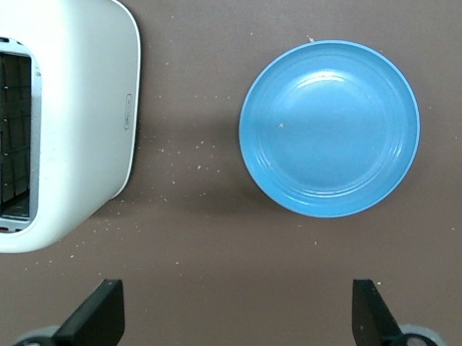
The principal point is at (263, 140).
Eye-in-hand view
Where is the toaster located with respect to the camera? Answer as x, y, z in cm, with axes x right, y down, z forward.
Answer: (-15.3, -6.8, 27.6)
